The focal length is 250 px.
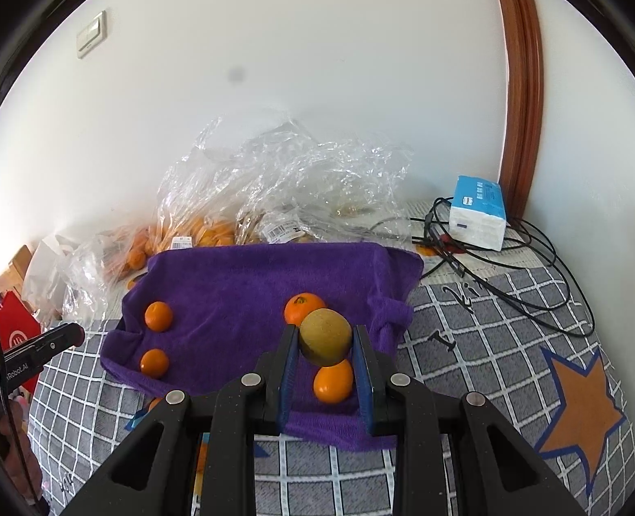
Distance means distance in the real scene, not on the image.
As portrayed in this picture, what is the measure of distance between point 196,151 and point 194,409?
12.82 inches

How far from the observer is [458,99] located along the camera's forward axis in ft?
1.070

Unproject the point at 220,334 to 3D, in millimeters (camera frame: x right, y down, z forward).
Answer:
(-109, 84, 258)

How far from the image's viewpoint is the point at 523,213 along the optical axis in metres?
0.391

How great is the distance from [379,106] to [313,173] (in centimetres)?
16.4

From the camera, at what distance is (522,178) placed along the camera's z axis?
14.17 inches

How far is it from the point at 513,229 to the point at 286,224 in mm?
394

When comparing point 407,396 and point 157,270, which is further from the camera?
point 157,270

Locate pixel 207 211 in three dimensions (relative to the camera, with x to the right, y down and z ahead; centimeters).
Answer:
(-18.4, -7.8, 39.0)

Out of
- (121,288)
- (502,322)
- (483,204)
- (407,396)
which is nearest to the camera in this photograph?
(407,396)

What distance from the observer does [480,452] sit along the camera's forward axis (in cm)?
3.7

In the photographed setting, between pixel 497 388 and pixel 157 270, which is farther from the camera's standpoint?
pixel 157 270

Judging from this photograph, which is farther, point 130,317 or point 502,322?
point 130,317

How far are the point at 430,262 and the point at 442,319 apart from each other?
10.0 cm

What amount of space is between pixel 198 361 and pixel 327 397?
14.8 centimetres

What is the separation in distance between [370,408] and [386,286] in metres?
0.188

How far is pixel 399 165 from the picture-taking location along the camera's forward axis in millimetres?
339

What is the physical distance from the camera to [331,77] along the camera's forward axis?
31.7 centimetres

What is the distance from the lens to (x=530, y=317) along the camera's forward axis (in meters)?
0.213

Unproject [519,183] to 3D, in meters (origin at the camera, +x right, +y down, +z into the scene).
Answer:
(0.407, -0.159, 0.372)

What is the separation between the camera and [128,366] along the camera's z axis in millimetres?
225

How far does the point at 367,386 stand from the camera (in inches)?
2.77

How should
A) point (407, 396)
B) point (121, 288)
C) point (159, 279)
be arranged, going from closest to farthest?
point (407, 396)
point (159, 279)
point (121, 288)
